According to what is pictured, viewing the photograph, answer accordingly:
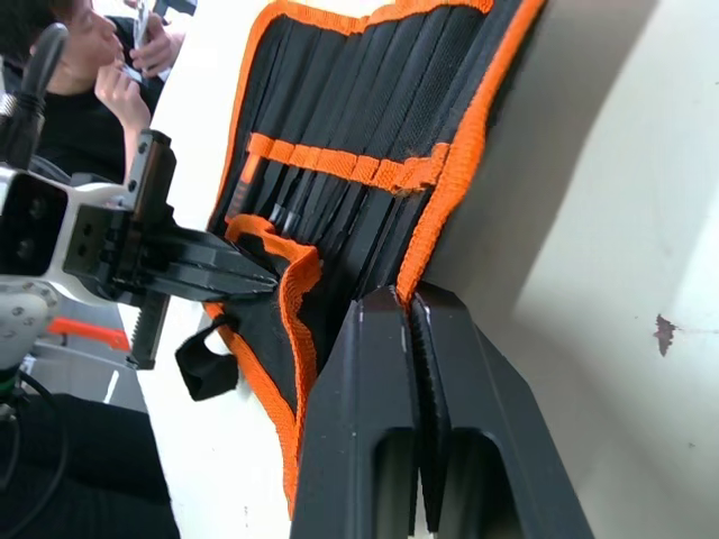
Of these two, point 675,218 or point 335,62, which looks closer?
point 675,218

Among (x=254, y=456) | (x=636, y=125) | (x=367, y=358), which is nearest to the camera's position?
(x=367, y=358)

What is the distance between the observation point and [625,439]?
77mm

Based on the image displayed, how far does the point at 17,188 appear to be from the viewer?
165 millimetres

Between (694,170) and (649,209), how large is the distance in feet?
0.033

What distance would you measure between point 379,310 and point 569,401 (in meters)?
0.042

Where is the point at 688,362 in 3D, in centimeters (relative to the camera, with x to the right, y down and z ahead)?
(5.6, 1.6, 7.3)

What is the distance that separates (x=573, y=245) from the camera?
9.3cm

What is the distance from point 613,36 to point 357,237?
0.083 m

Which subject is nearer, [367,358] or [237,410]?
[367,358]

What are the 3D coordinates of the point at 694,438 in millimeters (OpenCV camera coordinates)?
(55, 28, 70)

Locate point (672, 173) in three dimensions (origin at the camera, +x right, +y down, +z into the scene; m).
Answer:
(0.061, -0.018, 0.084)

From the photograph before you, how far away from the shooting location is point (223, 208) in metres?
0.233

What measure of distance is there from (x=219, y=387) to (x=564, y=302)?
0.143m

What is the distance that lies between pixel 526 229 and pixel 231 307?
14.9 centimetres

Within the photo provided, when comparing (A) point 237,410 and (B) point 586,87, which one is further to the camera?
(A) point 237,410

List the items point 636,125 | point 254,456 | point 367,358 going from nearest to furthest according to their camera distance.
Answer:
point 367,358, point 636,125, point 254,456

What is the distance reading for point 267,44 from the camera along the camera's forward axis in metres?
0.211

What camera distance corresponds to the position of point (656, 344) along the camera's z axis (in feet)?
0.253

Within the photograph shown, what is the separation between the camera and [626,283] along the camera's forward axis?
83 mm

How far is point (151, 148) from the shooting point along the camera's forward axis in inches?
7.94

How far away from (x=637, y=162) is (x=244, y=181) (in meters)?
0.177

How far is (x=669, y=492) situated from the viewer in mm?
71
